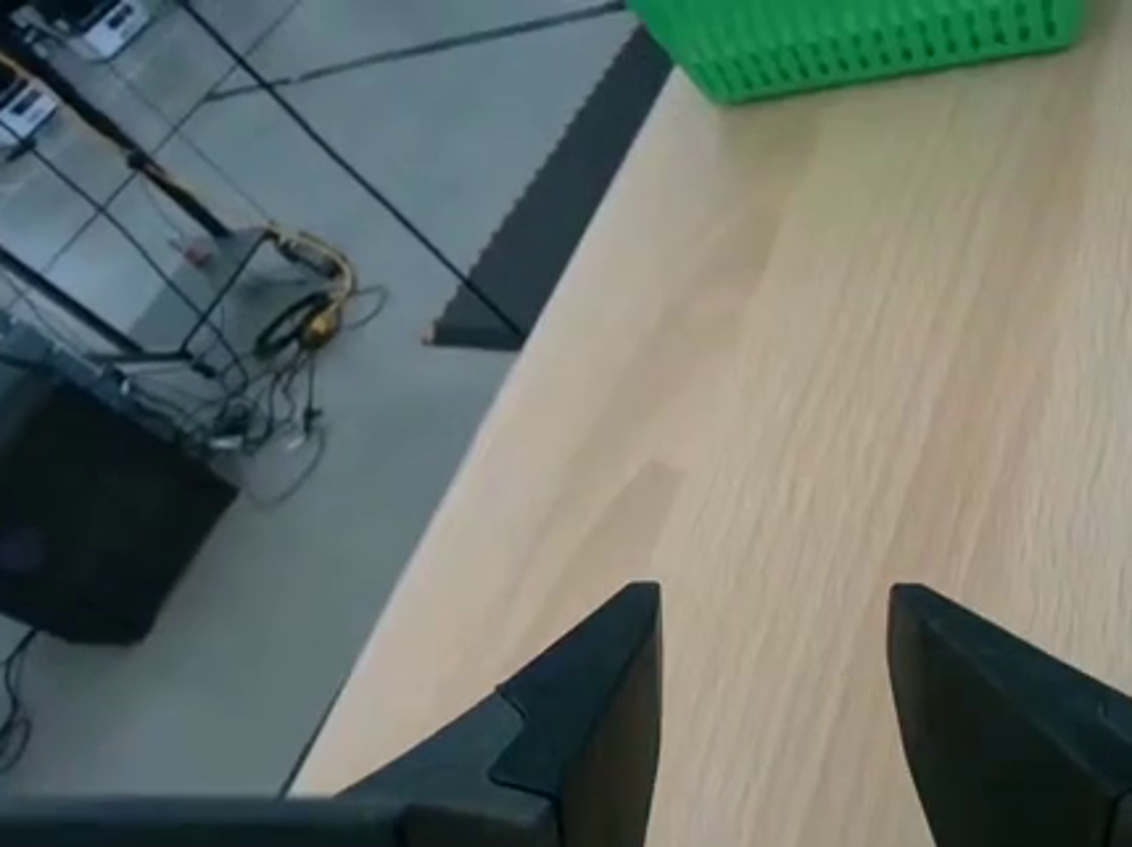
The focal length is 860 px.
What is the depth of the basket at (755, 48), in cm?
28.0
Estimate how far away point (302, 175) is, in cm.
338.3
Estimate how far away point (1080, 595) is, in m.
0.159
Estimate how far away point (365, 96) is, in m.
3.545
